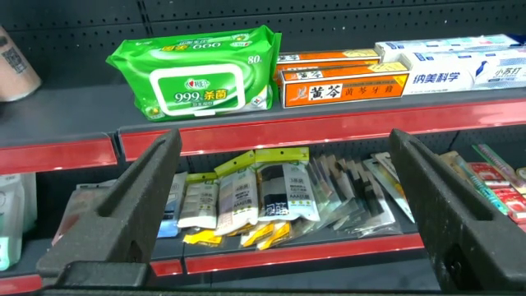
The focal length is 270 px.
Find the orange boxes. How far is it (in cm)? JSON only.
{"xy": [342, 82], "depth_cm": 41.5}
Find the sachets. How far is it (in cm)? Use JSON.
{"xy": [246, 197], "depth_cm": 78.7}
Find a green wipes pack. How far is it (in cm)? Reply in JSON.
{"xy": [198, 70], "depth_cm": 35.0}
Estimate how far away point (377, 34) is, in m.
0.648
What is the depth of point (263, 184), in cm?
81.0
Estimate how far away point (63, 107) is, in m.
0.443
